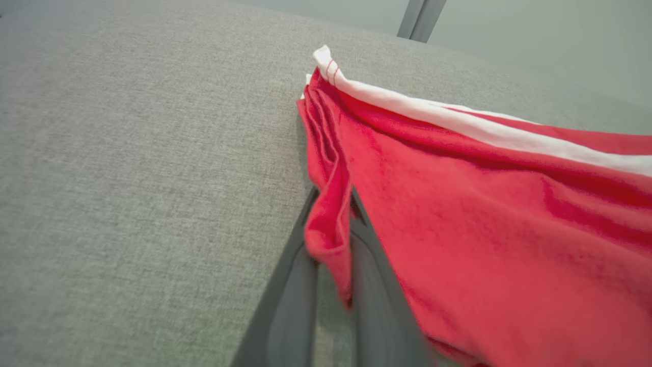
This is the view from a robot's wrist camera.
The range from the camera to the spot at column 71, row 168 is 115 mm.
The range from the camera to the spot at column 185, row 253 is 102 mm.
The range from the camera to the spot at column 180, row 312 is 90 mm.
